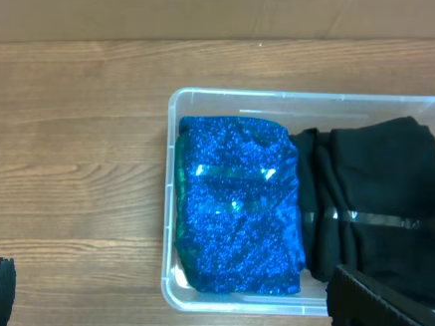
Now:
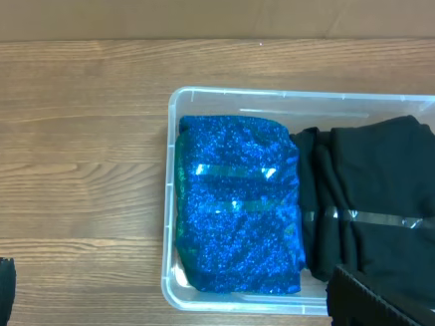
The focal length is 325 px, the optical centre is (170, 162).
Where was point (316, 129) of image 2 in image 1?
[315, 130]
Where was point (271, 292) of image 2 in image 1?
[270, 293]
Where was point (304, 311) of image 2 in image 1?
[304, 312]
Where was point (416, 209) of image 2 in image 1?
[415, 210]
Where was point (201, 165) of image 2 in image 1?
[201, 166]
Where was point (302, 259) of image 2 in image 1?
[301, 260]
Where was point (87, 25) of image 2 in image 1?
[87, 26]
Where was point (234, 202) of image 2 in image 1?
[234, 203]
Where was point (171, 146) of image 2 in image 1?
[171, 146]
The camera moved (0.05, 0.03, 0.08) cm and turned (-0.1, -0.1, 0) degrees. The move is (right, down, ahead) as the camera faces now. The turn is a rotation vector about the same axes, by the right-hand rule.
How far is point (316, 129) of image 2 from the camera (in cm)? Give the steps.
In image 1: (315, 130)
Lens distortion: small
With the camera's turn undone = (315, 130) rotated by (0.1, 0.1, 0) degrees = (316, 129)
Parallax in x = 316 - 316 = 0 px, too small to triangulate
Depth ≈ 45.5 cm
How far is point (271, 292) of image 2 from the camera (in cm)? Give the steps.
In image 1: (270, 293)
Lens distortion: small
With the camera's turn undone = (270, 293) rotated by (0.1, 0.1, 0) degrees = (271, 292)
Parallax in x = 271 - 271 = 0 px, too small to triangulate
Depth ≈ 40.5 cm
